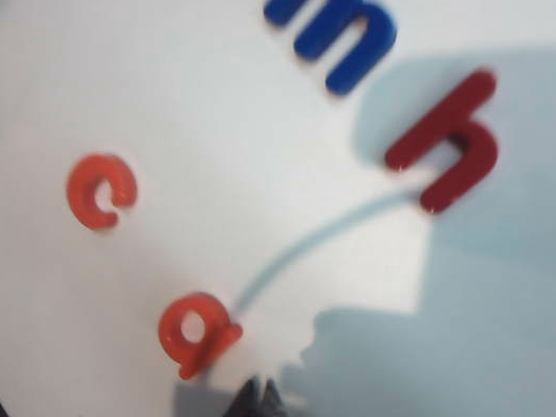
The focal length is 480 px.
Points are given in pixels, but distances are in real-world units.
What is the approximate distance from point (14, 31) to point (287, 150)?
11.3cm

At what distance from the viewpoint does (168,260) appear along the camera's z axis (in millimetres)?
152

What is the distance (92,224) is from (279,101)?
0.244 feet

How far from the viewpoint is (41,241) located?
0.571 feet

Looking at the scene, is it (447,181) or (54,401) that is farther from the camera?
(54,401)

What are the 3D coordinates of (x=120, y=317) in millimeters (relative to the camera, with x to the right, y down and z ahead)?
(-51, 35, 161)

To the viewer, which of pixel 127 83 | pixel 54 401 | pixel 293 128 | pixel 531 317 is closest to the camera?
pixel 531 317

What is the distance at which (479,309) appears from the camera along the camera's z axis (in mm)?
116

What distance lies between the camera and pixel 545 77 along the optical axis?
0.343 ft

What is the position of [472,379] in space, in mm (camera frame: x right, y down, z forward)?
(48, 42, 118)

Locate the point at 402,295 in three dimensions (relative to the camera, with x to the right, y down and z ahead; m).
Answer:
(0.032, 0.022, 0.123)

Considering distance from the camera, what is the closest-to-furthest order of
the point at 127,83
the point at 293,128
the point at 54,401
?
1. the point at 293,128
2. the point at 127,83
3. the point at 54,401

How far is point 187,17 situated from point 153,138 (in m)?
0.04

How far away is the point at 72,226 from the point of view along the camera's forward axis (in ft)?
0.55

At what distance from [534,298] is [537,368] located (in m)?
0.02

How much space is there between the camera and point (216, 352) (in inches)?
5.66

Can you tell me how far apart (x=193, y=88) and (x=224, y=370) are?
0.09 metres

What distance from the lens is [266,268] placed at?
0.14 metres

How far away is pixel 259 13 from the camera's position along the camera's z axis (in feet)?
0.43

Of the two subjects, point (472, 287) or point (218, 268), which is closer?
point (472, 287)

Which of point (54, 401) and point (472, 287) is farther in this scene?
point (54, 401)

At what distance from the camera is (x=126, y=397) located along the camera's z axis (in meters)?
0.16
